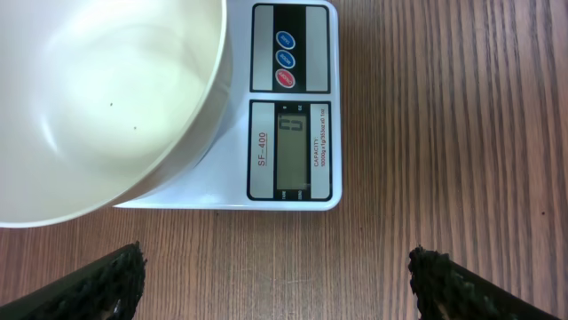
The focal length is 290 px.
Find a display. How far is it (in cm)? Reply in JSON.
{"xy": [293, 121], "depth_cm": 19.5}
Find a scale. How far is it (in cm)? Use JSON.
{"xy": [269, 167], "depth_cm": 19.1}
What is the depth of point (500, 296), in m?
0.065
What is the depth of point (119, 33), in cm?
20.6
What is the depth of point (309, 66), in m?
0.201
